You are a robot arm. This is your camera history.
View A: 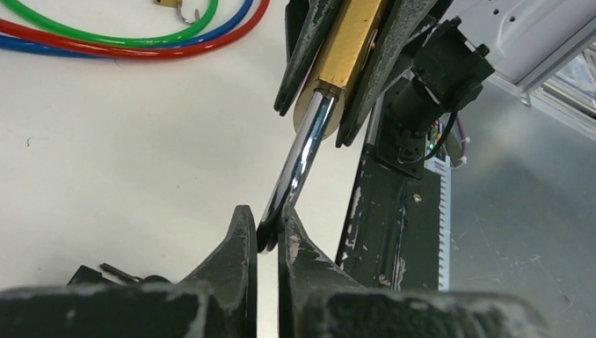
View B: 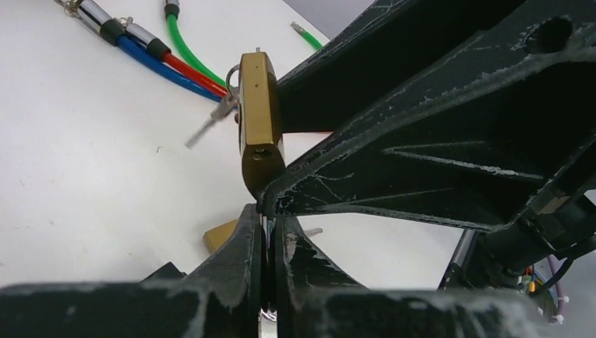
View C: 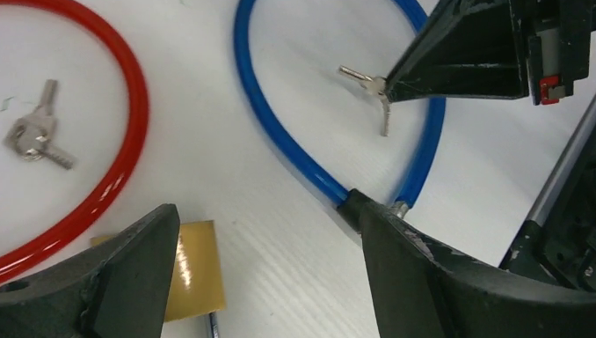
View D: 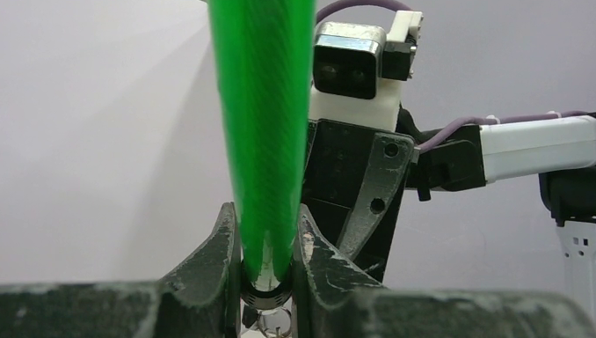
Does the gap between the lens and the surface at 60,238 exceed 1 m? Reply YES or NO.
NO
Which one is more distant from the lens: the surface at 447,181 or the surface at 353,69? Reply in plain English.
That's the surface at 447,181.
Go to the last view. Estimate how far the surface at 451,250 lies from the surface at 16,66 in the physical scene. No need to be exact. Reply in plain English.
My estimate is 0.92 m.
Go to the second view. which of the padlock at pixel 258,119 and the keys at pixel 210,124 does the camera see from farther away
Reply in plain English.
I'd go with the keys.
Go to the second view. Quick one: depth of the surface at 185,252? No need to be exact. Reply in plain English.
About 0.32 m.
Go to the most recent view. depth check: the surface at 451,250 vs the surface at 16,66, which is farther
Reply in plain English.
I think the surface at 451,250.
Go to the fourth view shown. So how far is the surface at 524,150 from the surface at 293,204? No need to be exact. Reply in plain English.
They're about 0.37 m apart.
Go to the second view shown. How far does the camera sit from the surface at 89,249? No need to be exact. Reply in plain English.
Approximately 0.28 m.
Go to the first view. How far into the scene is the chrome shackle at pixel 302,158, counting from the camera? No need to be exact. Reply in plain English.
It's roughly 0.13 m from the lens.
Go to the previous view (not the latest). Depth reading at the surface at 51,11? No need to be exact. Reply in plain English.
About 0.23 m.
